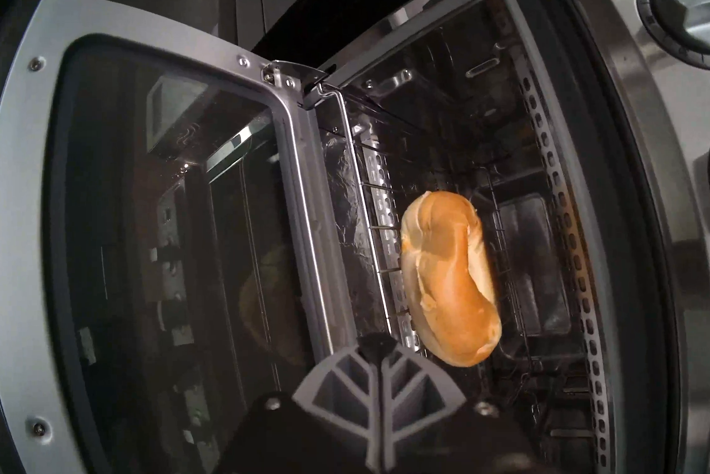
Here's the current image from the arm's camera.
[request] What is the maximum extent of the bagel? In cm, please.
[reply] The real-world length of the bagel comes to approximately 10.7 centimeters.
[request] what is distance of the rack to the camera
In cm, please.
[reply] The range from the camera to the rack is 27.8 centimeters.
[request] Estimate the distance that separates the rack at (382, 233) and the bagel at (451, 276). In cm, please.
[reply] As the crow flies, the rack to the bagel is 13.2 centimeters.
